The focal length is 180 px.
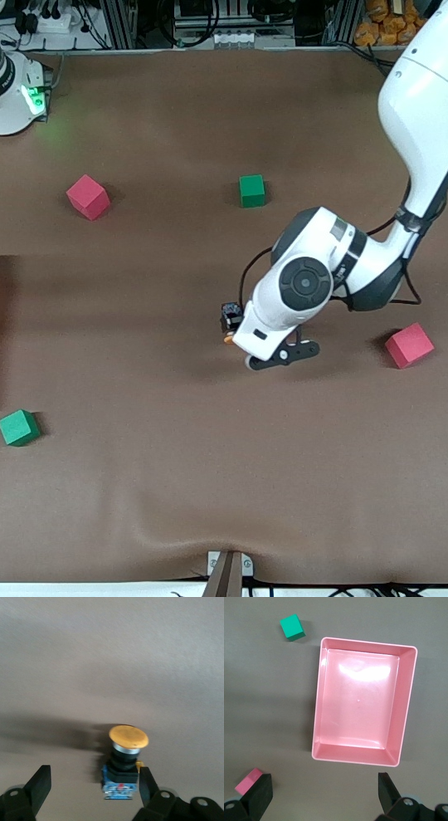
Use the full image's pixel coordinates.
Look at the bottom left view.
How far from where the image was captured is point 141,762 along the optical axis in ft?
0.62

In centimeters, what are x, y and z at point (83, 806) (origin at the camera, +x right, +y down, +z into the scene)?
(-3.7, 12.4, 22.6)

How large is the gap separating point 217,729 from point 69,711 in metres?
0.17

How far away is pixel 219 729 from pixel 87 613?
7.58 inches

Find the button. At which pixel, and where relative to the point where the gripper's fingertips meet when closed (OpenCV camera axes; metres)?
(124, 760), offset (0.027, -0.015, 0.008)

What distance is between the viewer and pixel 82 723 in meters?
0.19

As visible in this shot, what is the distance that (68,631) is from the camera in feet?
0.52

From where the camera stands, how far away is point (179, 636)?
0.17 meters

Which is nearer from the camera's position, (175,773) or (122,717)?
(122,717)

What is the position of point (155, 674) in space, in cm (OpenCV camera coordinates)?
(4.3, -3.5, 18.3)

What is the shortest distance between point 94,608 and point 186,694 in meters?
0.12

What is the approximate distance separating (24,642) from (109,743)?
13.0 cm

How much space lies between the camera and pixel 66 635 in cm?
15.9

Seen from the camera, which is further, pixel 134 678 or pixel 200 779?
pixel 200 779

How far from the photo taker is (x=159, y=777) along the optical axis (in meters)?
0.23

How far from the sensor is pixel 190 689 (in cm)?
19.4

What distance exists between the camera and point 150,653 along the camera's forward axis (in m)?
0.17
